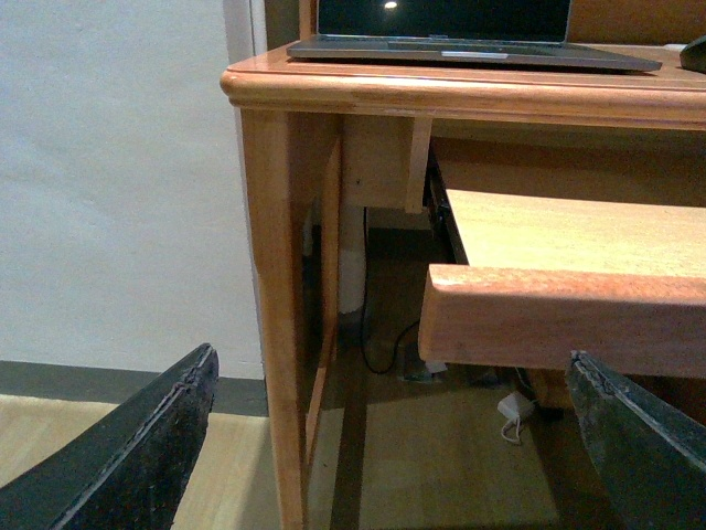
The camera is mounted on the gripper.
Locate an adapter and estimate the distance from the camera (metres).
(512, 411), 0.976 m
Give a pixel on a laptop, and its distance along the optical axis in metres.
(462, 29), 0.527 m
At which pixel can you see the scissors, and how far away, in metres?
I'd need a view that shows the scissors, and this one doesn't.
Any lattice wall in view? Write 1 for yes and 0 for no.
0
